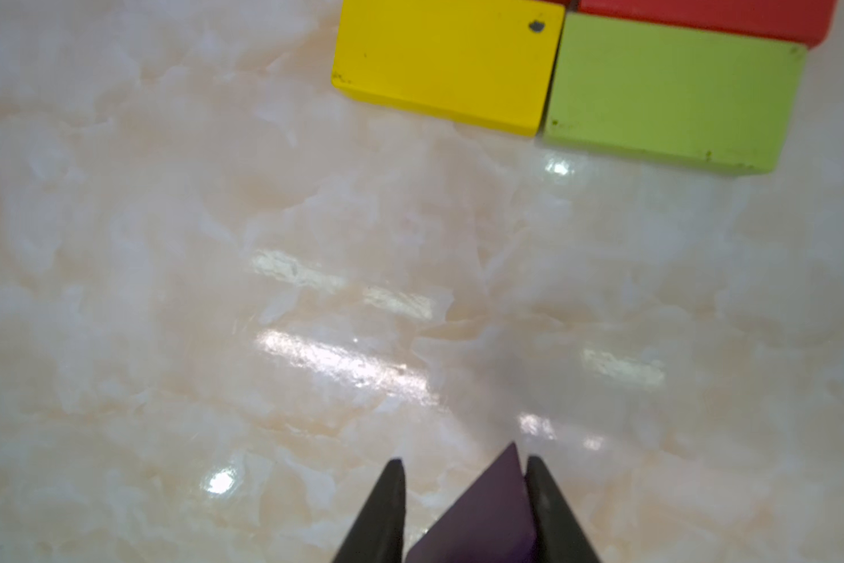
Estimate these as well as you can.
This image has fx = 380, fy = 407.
Question: What is the real-world size of the green brick at pixel (672, 93) at its longest, in m?
Answer: 0.062

Question: If I drew a straight line from the green brick at pixel (672, 93) to the small yellow brick at pixel (444, 51), how long would it be, in m?
Answer: 0.062

Question: Let me know the depth of the green brick at pixel (672, 93). I need it in m.
Answer: 0.102

